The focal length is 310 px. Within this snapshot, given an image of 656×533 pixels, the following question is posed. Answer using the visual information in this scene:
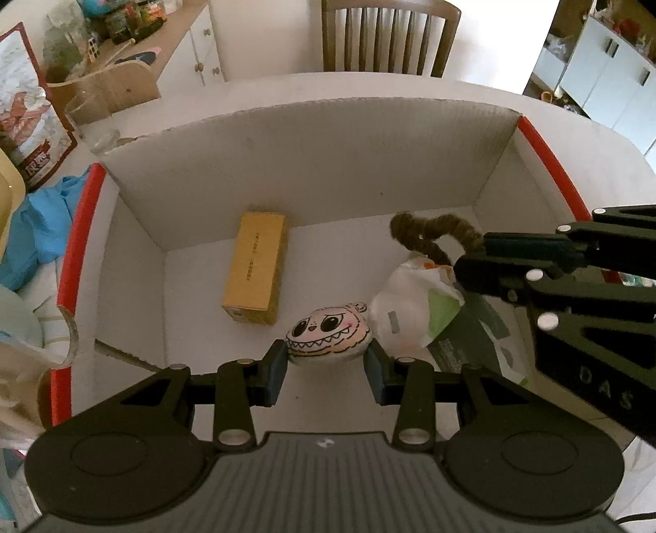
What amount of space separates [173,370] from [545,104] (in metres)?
0.60

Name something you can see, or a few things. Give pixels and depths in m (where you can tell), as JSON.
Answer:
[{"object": "small cartoon-face toy", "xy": [328, 332], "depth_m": 0.144}, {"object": "wooden chair", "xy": [390, 37], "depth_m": 0.756}, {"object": "yellow carton", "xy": [256, 267], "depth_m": 0.186}, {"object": "white-green packet", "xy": [414, 311], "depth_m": 0.158}, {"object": "white cardboard box", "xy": [311, 163], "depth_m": 0.184}, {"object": "blue cloth", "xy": [37, 233]}]

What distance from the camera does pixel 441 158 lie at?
0.631 ft

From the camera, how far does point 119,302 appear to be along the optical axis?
144 mm

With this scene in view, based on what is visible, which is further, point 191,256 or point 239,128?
point 191,256

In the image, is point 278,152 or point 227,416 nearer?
point 227,416

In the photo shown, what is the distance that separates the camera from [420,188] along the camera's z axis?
219 millimetres

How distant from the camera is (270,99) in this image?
0.32m

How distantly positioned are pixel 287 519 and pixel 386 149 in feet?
0.63

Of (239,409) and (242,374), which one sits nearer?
(239,409)

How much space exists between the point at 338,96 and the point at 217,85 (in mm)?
168

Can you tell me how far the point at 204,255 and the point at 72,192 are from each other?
6.40 inches

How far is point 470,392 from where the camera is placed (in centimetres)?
7.4

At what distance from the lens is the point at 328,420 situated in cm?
17.6

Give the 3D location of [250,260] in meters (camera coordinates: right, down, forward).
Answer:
(-0.046, -0.008, 0.188)

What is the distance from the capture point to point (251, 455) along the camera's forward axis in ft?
0.17

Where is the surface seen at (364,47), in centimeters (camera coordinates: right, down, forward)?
(12.8, -71.8, 78.0)

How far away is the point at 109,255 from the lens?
0.456ft
